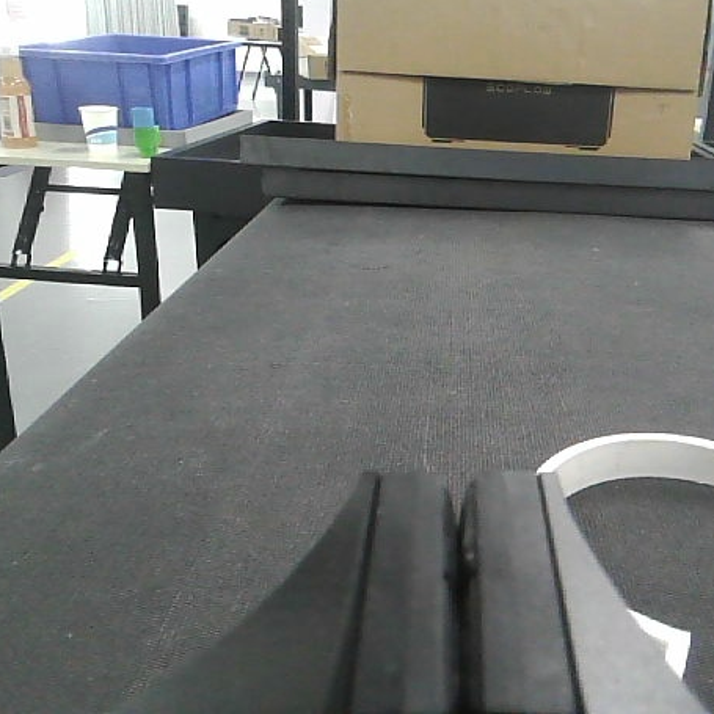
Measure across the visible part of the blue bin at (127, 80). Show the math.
Actual size ≈ 42.8 cm
Edges: (26, 77), (238, 85)
Size in the image = √((238 - 26)² + (85 - 77)²) = 212 px
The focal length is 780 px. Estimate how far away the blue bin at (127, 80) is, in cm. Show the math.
Depth = focal length × actual size / size in the image = 780 × 42.8 / 212 = 157.5 cm
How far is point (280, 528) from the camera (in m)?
0.36
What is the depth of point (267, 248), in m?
0.80
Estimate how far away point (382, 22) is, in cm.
95.4
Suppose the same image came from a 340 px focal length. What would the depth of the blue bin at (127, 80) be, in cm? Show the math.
Depth = focal length × actual size / size in the image = 340 × 42.8 / 212 = 68.6 cm
